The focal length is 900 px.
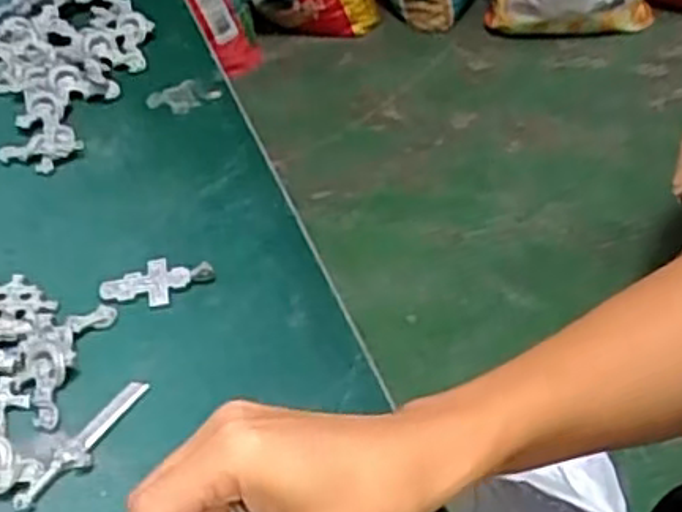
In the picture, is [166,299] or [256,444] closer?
[256,444]

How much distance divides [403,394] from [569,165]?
0.582m

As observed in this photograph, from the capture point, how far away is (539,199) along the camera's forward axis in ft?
5.253

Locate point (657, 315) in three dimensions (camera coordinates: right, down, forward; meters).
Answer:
(0.145, 0.027, 0.404)

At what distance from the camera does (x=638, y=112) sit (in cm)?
178.9

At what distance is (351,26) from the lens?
2128mm

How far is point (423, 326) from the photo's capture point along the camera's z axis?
1445 mm

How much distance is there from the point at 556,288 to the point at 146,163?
1.088m

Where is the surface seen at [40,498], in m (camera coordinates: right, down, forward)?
(-0.131, 0.107, 0.400)

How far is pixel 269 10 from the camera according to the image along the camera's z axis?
2047 millimetres

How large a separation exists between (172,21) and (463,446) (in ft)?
1.483

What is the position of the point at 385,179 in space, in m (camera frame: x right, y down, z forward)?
(0.086, -0.143, 1.710)

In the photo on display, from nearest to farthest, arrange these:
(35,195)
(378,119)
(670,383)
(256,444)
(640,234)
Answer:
(256,444)
(670,383)
(35,195)
(640,234)
(378,119)

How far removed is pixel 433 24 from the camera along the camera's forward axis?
211.8 cm

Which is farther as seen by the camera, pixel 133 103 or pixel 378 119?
pixel 378 119

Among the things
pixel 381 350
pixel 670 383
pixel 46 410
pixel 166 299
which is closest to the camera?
pixel 670 383

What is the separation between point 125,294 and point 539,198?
1221mm

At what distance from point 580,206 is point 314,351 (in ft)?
4.083

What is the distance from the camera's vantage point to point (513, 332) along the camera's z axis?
1.474 metres

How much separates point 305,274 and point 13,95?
0.856 ft

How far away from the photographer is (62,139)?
572 millimetres

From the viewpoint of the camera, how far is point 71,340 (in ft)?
1.507

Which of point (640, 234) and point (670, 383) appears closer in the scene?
point (670, 383)
